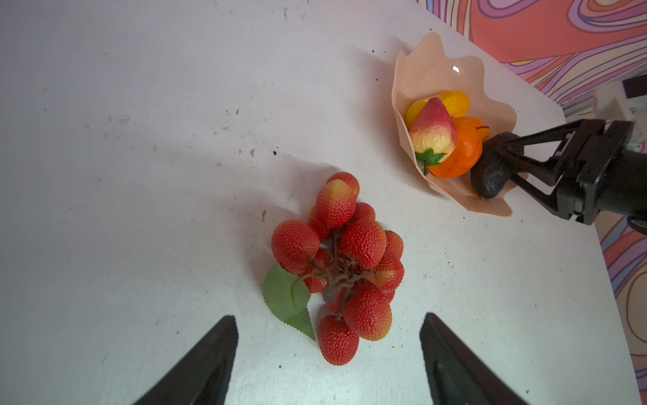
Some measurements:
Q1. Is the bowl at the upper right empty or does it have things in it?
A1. The bowl has several pieces of fruit in it.

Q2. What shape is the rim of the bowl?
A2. The rim is wavy and scalloped, like flower petals.

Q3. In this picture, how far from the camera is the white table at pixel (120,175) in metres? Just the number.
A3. 0.190

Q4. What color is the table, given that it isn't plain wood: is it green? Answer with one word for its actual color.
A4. White

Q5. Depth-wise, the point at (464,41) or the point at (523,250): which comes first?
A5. point at (523,250)

